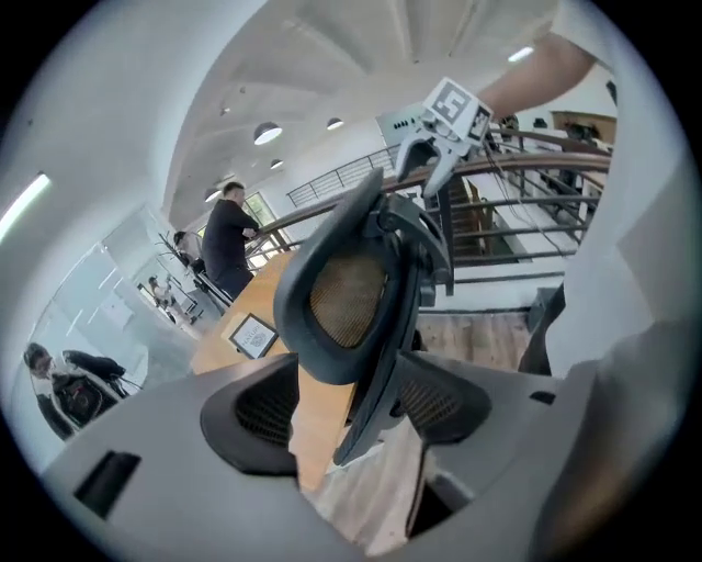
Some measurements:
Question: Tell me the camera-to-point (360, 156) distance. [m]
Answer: 5.39 m

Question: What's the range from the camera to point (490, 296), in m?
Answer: 1.01 m

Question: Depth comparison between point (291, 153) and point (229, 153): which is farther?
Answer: point (291, 153)

